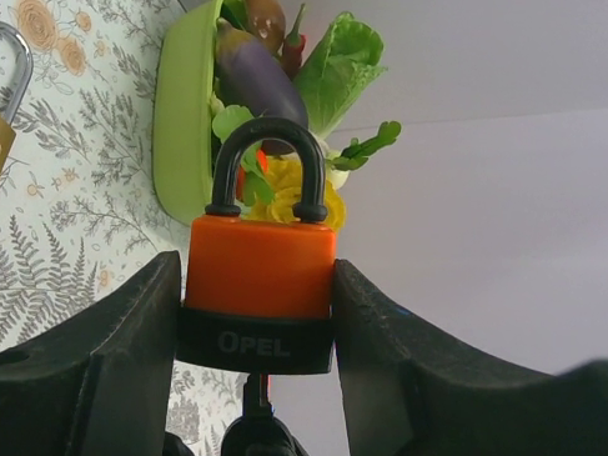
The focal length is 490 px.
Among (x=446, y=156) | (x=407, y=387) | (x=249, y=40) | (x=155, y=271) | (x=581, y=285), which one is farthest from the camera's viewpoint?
(x=446, y=156)

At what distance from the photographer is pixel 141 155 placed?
48.0cm

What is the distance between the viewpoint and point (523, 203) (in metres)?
0.749

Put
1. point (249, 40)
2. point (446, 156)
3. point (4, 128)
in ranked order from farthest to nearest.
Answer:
1. point (446, 156)
2. point (249, 40)
3. point (4, 128)

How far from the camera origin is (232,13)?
52.3cm

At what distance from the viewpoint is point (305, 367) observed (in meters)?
0.139

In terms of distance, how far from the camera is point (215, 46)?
1.534ft

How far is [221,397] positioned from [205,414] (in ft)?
0.155

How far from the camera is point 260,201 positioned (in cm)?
45.5

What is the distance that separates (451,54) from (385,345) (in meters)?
0.652

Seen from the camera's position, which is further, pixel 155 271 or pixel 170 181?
pixel 170 181

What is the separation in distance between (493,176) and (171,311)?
0.732 meters

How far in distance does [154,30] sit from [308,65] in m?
0.177

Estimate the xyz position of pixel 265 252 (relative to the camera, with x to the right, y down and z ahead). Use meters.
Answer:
(-0.011, 0.007, 0.132)

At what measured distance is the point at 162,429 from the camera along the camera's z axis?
11.4 centimetres

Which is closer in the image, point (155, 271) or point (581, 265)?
point (155, 271)

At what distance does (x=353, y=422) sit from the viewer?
0.108m

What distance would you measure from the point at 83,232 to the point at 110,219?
0.039 m

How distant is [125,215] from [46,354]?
39.9 cm

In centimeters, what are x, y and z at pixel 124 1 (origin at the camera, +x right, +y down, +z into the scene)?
(-17.6, -22.1, 45.7)

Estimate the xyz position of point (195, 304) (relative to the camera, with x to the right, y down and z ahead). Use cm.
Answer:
(-3.0, 2.1, 13.2)

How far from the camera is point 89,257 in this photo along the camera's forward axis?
0.400 m

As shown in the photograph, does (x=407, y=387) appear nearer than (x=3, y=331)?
Yes
